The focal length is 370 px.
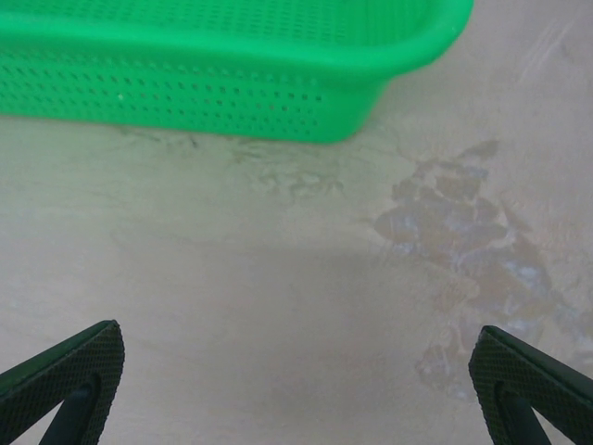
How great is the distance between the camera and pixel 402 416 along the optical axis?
175mm

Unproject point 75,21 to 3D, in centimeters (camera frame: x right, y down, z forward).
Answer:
(-9.2, -8.3, 15.1)

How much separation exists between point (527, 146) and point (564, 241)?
73mm

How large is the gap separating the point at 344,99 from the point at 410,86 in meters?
0.113

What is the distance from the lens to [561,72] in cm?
29.4

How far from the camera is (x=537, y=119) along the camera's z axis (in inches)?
10.58

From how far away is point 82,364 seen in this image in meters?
0.080

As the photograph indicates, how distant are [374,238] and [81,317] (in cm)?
16.7

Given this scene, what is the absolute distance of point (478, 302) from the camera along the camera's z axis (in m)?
0.202

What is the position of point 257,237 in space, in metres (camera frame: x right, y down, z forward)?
(-0.022, 0.010, 0.215)

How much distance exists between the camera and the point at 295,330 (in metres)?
0.192

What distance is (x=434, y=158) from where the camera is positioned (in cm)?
24.7

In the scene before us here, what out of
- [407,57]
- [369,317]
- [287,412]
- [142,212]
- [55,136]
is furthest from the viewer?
[55,136]

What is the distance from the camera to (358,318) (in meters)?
0.196

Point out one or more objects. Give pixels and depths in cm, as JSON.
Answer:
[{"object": "green basket", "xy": [232, 83], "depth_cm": 18.5}]

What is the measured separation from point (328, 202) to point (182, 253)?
9.2cm

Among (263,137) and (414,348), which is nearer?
(414,348)

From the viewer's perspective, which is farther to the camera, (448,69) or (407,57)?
(448,69)
